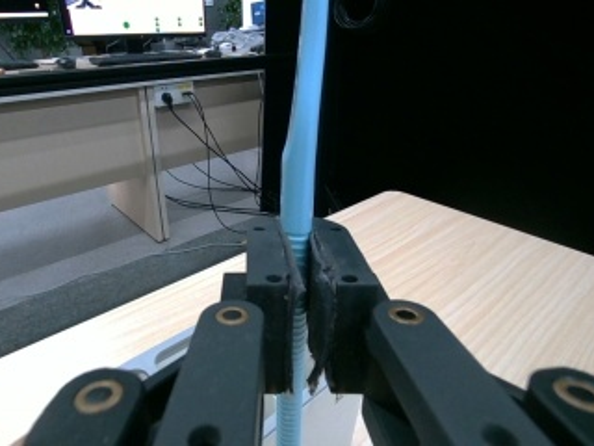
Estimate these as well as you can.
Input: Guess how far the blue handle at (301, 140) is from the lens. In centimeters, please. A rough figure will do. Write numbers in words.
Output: nine centimetres
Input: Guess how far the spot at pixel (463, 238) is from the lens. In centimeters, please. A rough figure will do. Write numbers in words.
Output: fifty-five centimetres
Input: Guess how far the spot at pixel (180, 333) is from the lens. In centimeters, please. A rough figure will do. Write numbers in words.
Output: twenty-two centimetres
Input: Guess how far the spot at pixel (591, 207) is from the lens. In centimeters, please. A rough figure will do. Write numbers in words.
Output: ninety-four centimetres
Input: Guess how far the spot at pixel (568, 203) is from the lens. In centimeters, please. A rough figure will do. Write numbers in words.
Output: ninety-seven centimetres
